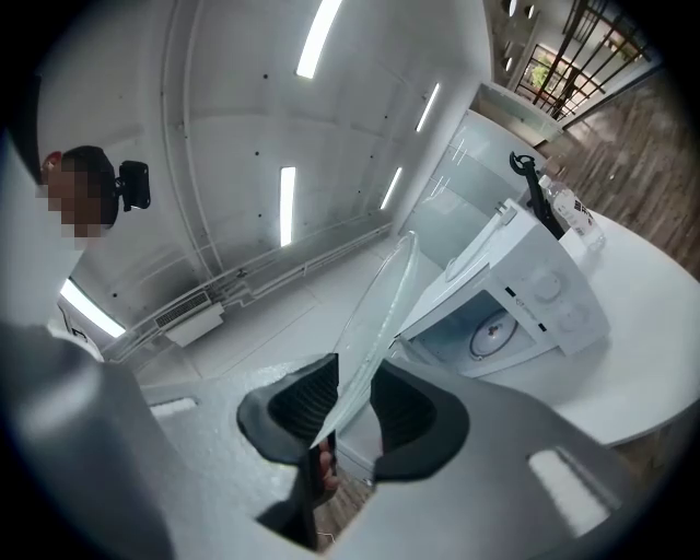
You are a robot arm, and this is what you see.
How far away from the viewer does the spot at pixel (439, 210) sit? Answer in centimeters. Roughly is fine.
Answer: 368 cm
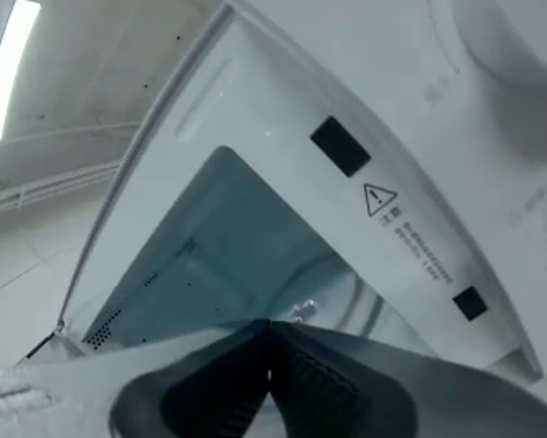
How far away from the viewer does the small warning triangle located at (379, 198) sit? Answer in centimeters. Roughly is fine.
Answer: 9 cm
